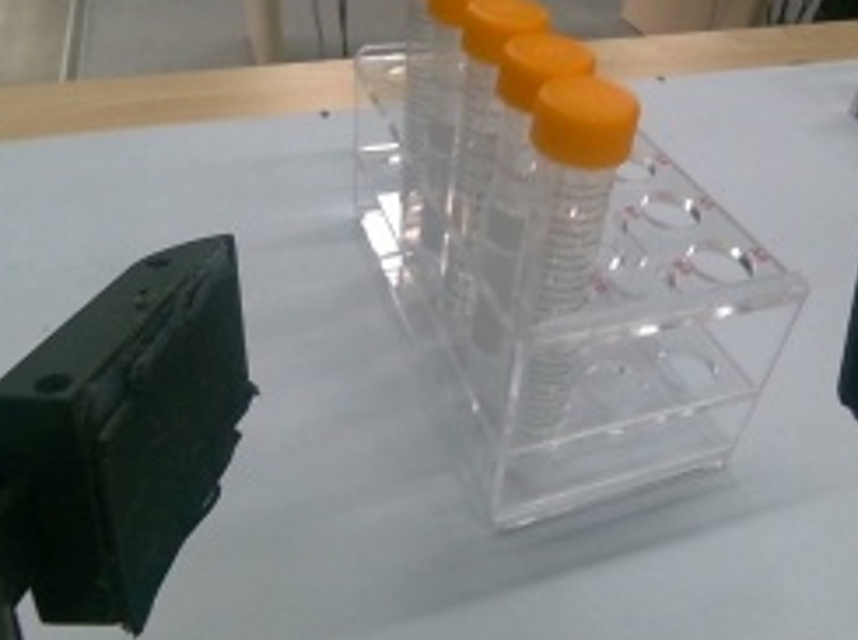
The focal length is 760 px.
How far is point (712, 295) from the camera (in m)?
0.187
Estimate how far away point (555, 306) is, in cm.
17.6
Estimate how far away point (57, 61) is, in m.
1.900
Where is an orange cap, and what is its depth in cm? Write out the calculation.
Position in the image: (586, 113)
Endpoints: (533, 114), (633, 129)
Span in the image = √((633 - 533)² + (129 - 114)²) = 101 px
True span ≈ 2.0 cm
Distance = focal length · true span / span in the image = 760 · 2.0 / 101 = 15.0 cm
